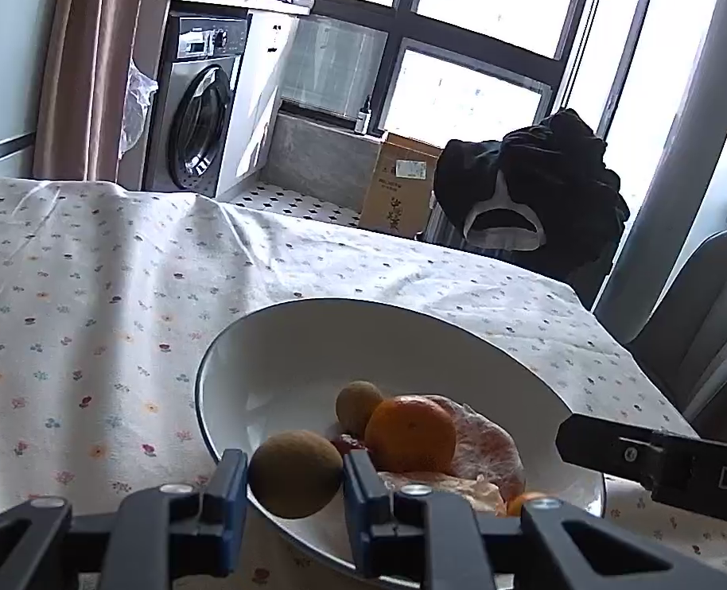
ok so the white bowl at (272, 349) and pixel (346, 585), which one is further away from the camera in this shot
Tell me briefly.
The white bowl at (272, 349), by depth.
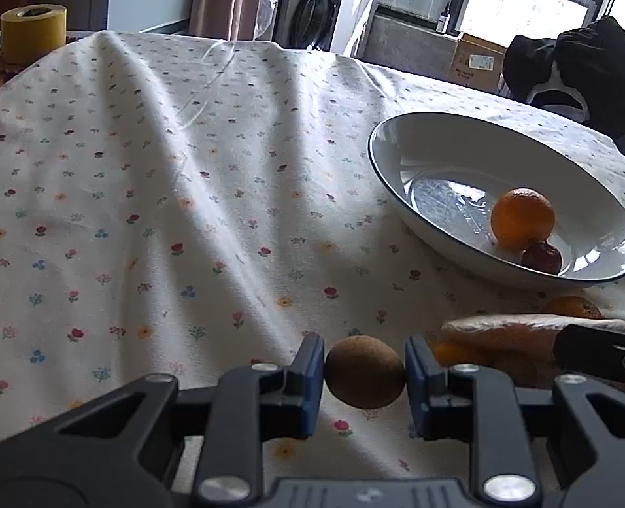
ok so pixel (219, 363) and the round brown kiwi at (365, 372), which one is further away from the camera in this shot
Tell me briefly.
Pixel (219, 363), by depth.
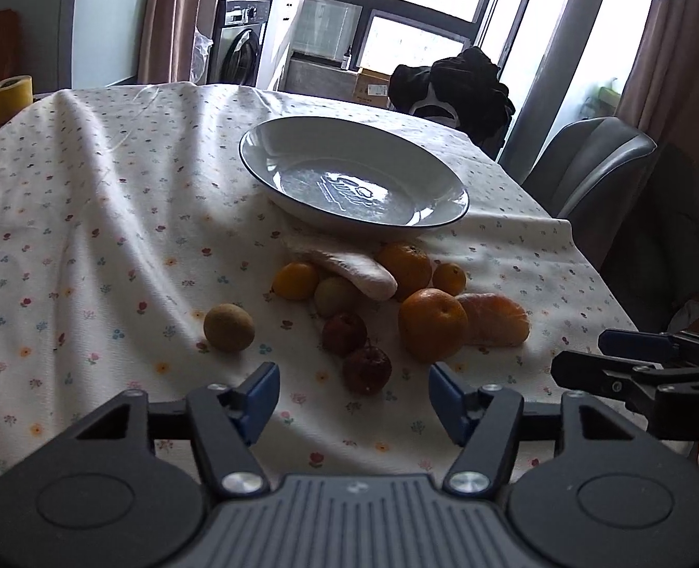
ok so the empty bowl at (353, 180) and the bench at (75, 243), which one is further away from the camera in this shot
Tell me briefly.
The empty bowl, by depth.
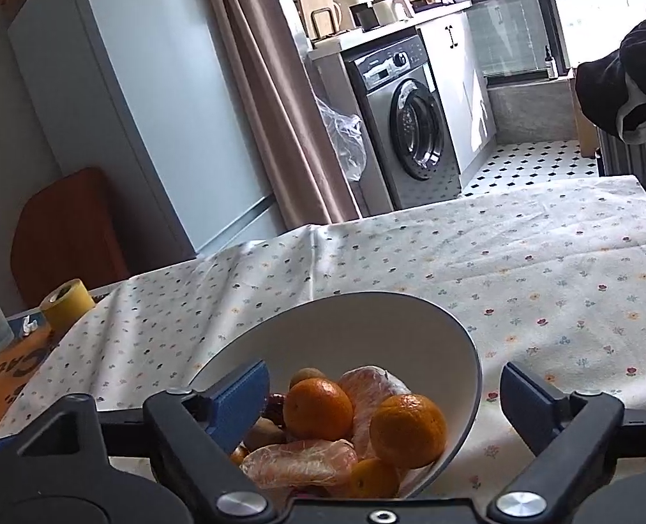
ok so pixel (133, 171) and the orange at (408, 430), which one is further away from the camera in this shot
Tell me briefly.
Pixel (133, 171), by depth.
